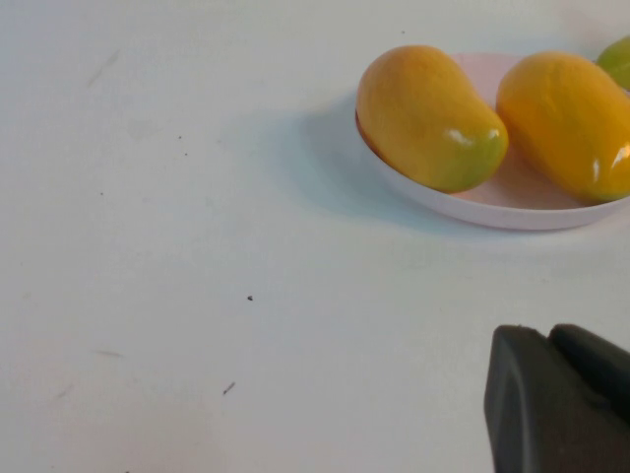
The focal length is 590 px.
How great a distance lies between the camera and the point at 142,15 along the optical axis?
1.746ft

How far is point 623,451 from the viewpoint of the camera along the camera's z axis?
70mm

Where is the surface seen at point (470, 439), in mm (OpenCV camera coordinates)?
(61, 76, 231)

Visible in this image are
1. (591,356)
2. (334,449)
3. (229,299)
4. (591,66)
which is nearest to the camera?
(591,356)

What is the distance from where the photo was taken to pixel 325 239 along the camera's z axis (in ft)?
1.037

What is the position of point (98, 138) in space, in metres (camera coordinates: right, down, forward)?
(-0.138, -0.069, 0.390)

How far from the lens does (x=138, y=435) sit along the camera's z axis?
0.772 feet

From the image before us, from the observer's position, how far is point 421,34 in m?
0.502

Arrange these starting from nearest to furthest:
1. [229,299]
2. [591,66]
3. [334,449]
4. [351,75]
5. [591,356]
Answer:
[591,356] < [334,449] < [229,299] < [591,66] < [351,75]

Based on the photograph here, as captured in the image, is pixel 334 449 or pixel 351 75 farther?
pixel 351 75

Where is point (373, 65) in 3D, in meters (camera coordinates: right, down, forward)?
(0.035, -0.101, 0.338)

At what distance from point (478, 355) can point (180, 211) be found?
0.178 m

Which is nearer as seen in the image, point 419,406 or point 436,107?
point 419,406

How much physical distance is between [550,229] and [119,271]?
22.3 cm

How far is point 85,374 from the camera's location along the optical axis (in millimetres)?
256

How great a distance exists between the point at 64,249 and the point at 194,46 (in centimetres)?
24.1

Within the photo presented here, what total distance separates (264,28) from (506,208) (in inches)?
12.03

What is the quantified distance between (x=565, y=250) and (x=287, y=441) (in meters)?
0.175

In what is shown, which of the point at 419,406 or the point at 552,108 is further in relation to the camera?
the point at 552,108

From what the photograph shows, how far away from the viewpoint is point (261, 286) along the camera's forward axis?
0.292 meters

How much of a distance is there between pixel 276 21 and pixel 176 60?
0.349 ft

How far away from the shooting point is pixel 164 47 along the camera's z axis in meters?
0.486

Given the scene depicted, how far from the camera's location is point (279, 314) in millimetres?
279
